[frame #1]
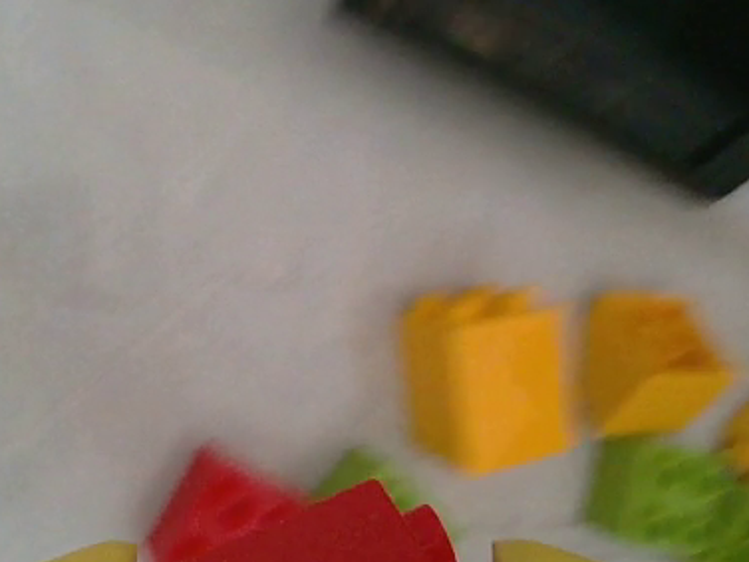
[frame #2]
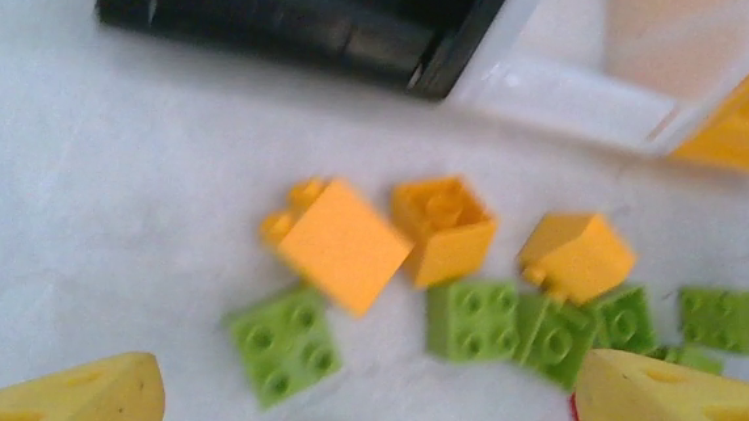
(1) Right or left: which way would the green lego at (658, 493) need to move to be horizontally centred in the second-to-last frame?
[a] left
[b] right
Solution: a
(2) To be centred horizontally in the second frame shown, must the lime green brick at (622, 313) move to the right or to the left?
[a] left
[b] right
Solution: a
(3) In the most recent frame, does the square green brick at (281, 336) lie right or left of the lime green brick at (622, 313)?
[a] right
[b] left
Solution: b
